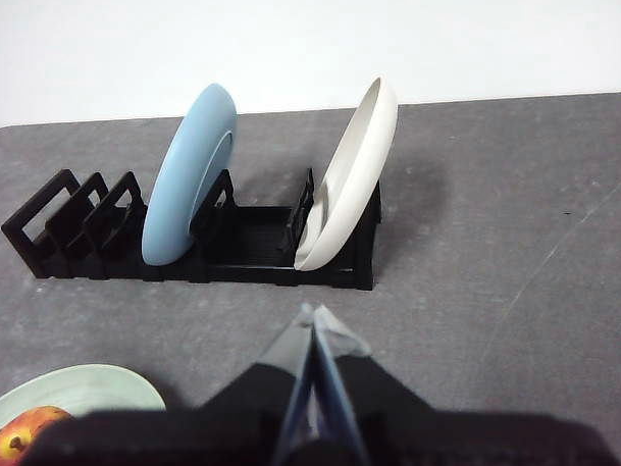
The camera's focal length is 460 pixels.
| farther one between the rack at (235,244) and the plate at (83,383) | rack |
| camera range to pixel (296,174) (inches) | 25.4 |
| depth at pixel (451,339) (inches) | 15.8 |
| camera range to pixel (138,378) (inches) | 15.3 |
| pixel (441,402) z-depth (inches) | 14.1 |
